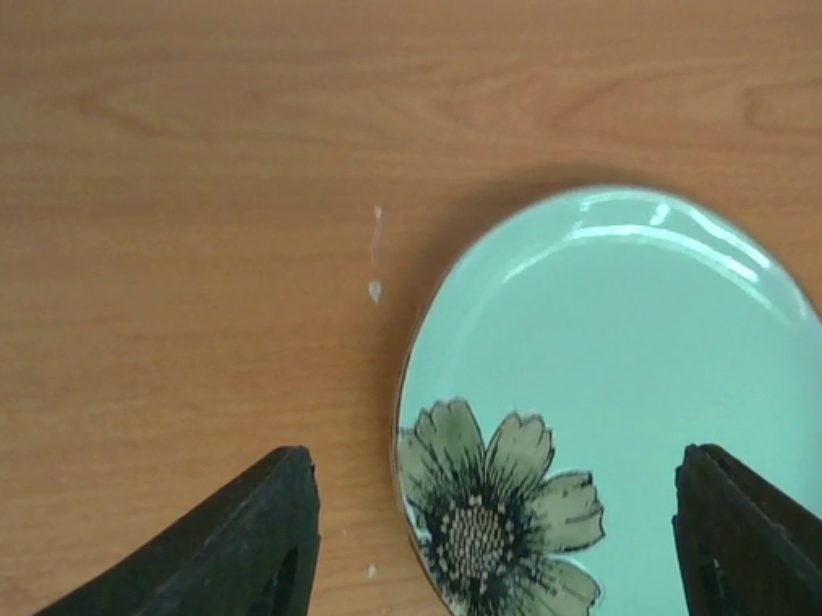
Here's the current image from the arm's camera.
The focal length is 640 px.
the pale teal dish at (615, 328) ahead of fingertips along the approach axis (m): 0.164
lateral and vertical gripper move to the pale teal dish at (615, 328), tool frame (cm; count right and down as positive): 5.2, 7.2
